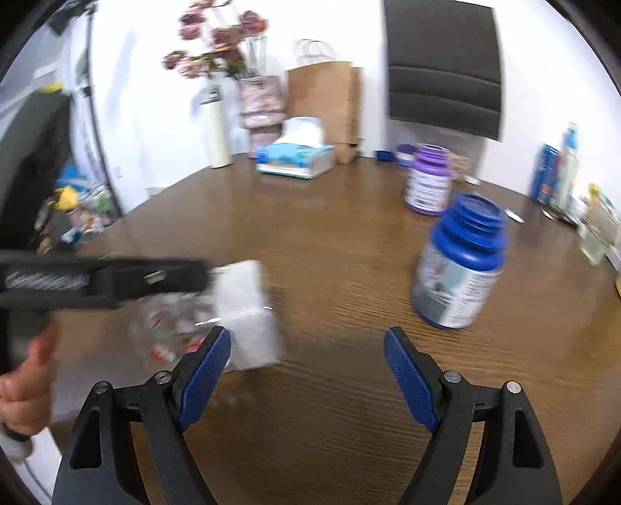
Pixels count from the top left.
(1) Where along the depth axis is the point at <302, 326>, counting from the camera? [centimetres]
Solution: Close to 18.6 centimetres.
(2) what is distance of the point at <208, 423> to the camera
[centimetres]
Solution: 12.2 centimetres from the camera.
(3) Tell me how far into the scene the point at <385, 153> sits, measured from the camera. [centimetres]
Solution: Roughly 54.4 centimetres from the viewpoint.
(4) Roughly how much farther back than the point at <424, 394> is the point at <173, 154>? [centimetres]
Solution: About 81.2 centimetres further away.
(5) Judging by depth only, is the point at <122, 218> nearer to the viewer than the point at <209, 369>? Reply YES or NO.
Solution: NO
